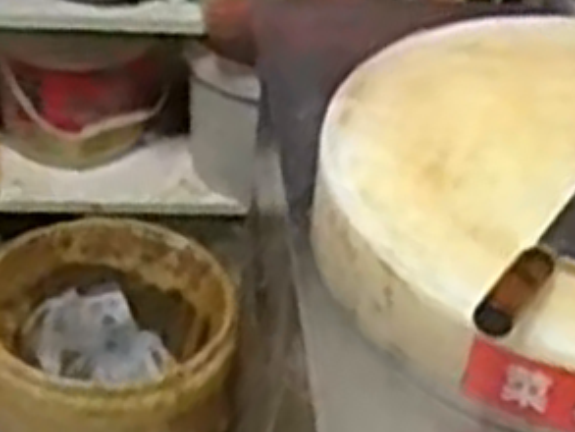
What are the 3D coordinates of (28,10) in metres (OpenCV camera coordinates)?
(-0.328, -0.259, 1.844)

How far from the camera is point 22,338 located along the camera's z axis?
1809 millimetres

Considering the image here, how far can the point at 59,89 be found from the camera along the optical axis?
2.011 meters

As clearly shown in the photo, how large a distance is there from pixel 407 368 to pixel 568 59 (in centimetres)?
34.9

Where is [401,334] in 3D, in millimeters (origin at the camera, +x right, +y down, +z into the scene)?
(81, 84, 1027)

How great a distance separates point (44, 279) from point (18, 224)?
170mm

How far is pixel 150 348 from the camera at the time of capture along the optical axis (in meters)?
1.877

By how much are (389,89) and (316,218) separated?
0.420 ft

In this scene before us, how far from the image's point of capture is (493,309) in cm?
93.9

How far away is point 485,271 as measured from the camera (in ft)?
3.344

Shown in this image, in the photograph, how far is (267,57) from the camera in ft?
5.034

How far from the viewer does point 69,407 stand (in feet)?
5.441

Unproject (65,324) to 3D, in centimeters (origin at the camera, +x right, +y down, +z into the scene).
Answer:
(-28.0, 13.8, 183.6)

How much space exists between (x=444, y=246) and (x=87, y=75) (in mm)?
1056

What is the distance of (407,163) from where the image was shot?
3.635 ft

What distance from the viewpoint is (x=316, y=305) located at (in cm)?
113.7
